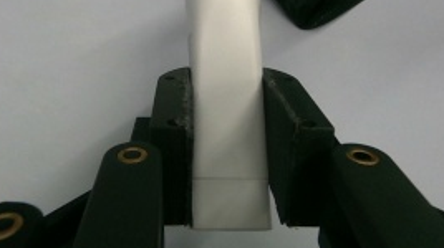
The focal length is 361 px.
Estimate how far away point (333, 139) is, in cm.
7.4
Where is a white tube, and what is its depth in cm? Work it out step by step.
Position in the image: (224, 66)
Edges: (192, 75), (260, 73)
Span in pixels = sqrt((260 - 192)^2 + (75 - 73)^2) = 68 px
Real span: about 1.9 cm
Depth = focal length * real span / span in pixels = 361 * 1.9 / 68 = 10.1 cm
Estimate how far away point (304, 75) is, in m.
0.158
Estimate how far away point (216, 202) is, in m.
0.087
